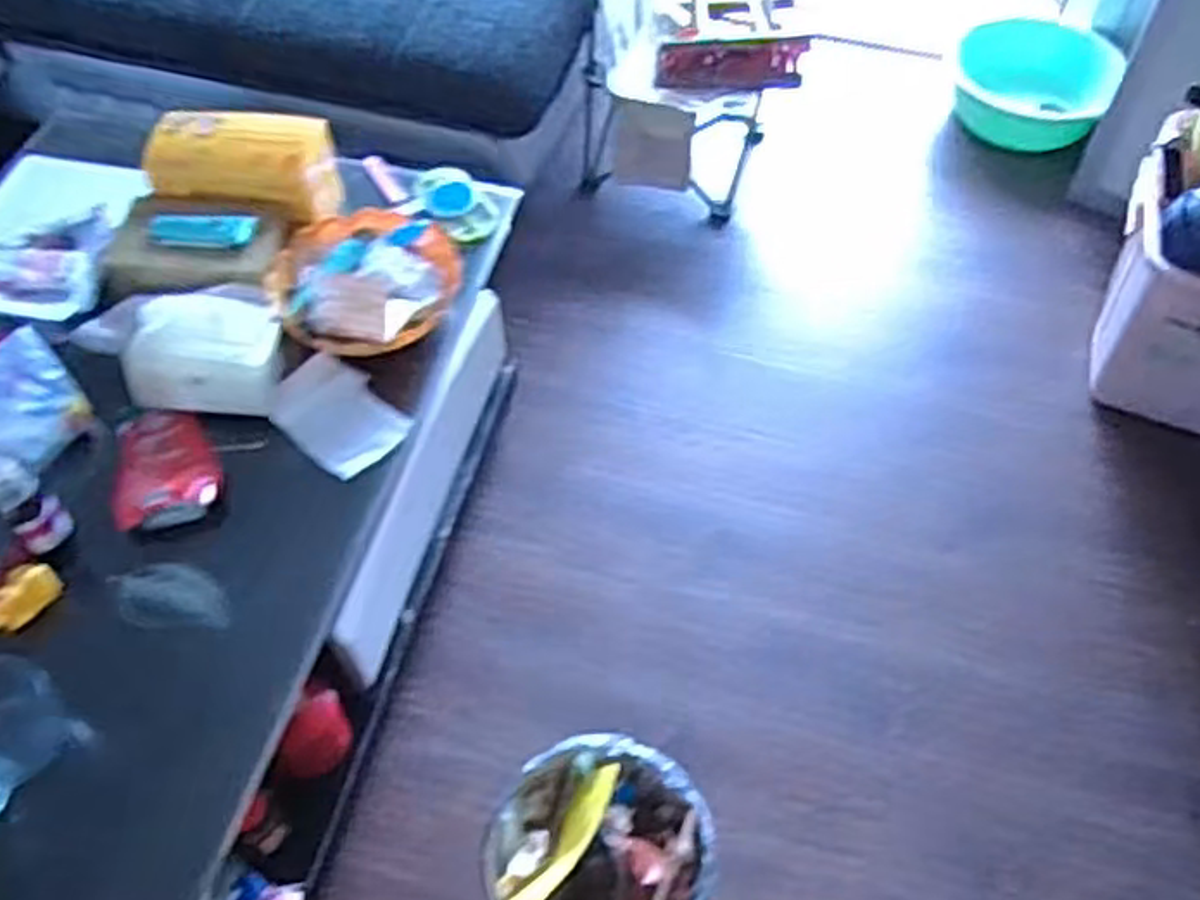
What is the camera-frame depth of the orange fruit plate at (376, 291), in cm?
123.2
